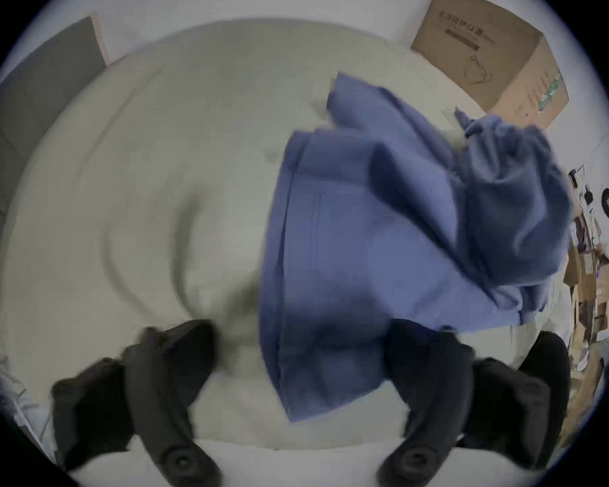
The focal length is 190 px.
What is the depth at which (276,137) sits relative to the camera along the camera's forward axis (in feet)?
0.438

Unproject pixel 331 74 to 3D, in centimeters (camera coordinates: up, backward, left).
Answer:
(22.1, -18.5, -3.8)

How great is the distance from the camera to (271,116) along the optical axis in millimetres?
140

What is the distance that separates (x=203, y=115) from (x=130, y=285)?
153 mm

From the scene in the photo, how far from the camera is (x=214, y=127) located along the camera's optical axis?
127mm

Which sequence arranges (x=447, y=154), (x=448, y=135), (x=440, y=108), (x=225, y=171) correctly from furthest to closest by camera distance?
1. (x=440, y=108)
2. (x=448, y=135)
3. (x=447, y=154)
4. (x=225, y=171)

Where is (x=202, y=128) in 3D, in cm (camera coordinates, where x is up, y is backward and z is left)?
(9.6, -12.6, 8.4)

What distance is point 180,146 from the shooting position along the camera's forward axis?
0.390ft

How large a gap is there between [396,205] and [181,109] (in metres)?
0.216

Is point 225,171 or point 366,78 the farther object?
point 366,78

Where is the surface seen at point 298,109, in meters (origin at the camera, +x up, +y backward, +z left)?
(0.121, -0.146, 0.004)

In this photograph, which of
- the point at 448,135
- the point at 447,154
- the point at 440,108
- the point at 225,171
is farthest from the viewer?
the point at 440,108

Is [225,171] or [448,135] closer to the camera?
[225,171]

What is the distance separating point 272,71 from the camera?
0.169 metres

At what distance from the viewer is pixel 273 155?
0.128 m

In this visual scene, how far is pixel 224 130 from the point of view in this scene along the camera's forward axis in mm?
127

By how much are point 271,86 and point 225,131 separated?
8.8cm

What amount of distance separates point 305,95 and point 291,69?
0.243 feet

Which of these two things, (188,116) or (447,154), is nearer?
(188,116)

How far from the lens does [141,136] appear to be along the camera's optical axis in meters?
0.117

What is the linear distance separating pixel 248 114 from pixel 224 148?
0.045m

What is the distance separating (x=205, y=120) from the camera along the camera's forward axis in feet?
0.424

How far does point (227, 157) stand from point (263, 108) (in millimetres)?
66
